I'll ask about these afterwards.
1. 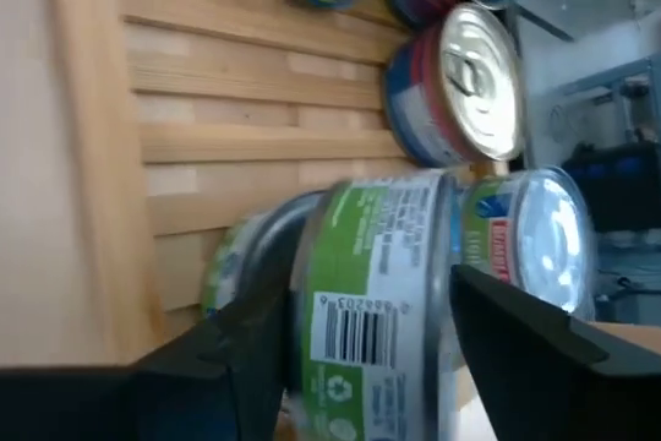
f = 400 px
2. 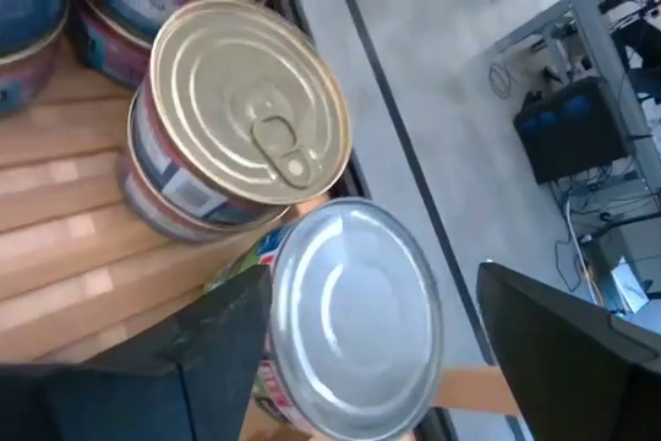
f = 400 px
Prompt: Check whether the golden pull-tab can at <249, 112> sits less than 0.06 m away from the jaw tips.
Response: No

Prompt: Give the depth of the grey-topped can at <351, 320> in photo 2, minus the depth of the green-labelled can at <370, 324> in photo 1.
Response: 0.053 m

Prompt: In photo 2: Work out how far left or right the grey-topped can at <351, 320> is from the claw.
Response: Left 0.004 m

